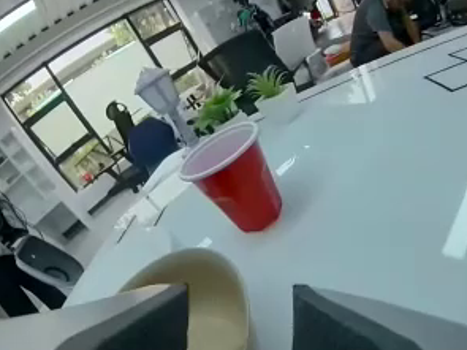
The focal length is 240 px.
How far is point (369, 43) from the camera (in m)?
1.580
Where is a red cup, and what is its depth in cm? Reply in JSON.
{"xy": [225, 167], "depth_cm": 16.7}
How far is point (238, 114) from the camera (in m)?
0.383
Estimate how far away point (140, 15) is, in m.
3.848
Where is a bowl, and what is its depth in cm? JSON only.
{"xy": [217, 312], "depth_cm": 15.3}
